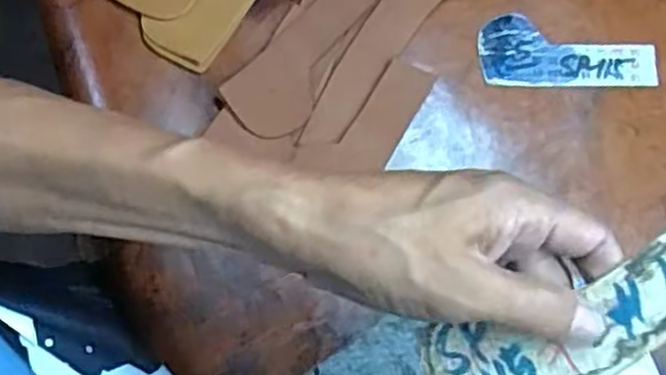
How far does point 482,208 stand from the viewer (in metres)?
0.274

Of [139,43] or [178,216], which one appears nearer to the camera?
[178,216]

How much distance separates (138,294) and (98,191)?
18.8 centimetres

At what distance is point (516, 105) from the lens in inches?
20.26

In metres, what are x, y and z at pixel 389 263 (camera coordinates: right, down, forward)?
(0.020, 0.027, 0.266)

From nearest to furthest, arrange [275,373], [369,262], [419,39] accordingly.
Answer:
[369,262]
[275,373]
[419,39]

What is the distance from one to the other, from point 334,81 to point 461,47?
9.5 centimetres

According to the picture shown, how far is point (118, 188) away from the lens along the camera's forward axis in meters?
0.290

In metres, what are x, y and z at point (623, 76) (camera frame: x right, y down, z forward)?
(0.202, -0.078, 0.520)

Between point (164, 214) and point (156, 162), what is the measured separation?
2.3 centimetres

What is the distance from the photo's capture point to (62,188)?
0.297 metres

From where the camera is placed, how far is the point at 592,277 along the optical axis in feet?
0.971

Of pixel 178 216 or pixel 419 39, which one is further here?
pixel 419 39

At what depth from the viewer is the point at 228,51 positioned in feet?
1.648

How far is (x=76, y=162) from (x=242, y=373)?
0.220 meters

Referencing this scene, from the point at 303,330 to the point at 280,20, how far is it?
212 mm

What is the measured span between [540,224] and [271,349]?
0.783ft

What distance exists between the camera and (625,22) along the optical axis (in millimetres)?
533

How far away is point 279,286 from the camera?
0.480 metres

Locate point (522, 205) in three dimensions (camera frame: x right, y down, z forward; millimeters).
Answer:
(70, 7, 278)

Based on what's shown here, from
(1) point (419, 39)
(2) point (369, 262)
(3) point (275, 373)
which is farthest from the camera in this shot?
(1) point (419, 39)

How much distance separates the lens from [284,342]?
1.548ft
